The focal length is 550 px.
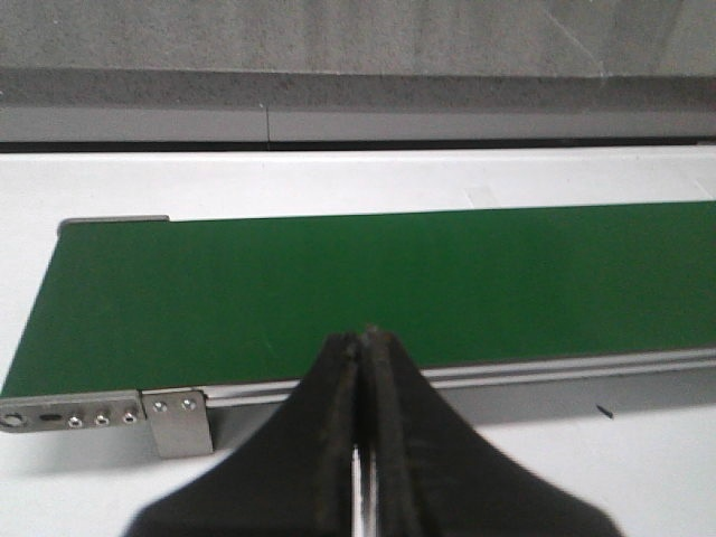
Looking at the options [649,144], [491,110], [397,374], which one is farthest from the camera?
[649,144]

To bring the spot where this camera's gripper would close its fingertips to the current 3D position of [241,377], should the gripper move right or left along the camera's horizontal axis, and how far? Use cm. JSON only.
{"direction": "left", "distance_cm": 6.9}

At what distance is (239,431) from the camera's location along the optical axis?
37.9 cm

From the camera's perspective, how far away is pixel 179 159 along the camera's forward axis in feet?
1.990

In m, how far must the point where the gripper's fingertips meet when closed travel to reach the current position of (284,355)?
0.232

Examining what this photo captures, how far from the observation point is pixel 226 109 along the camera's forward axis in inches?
23.11

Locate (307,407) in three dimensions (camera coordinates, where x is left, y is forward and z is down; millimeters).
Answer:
(8, 80, 24)

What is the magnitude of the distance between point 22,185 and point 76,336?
28.9cm

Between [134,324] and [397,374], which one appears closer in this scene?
[397,374]

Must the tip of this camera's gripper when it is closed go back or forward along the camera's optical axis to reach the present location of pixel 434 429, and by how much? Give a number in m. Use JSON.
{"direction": "back", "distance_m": 0.042}

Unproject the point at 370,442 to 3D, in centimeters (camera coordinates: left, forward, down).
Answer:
(-0.2, 9.6, 3.4)

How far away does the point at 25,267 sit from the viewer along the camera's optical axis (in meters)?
0.471

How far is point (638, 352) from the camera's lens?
0.365m

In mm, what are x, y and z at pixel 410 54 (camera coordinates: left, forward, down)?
(-56, 611, -211)

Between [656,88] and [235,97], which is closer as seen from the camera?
[235,97]

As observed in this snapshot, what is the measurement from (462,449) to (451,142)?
2.023 ft

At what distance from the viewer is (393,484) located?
0.062 m

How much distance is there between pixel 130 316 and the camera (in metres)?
0.354

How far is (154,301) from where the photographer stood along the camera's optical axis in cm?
36.5

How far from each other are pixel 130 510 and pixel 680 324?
0.379m

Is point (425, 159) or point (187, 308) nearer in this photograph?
point (187, 308)

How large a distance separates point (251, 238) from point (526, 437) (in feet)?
0.807

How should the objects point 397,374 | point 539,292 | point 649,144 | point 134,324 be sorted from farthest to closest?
point 649,144, point 539,292, point 134,324, point 397,374

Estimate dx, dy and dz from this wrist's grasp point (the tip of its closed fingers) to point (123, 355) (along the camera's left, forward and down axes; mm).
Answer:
(140, 215, 32)

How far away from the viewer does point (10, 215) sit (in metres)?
0.517

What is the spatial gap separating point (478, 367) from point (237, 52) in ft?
1.356

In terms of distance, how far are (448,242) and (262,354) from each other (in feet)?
0.573
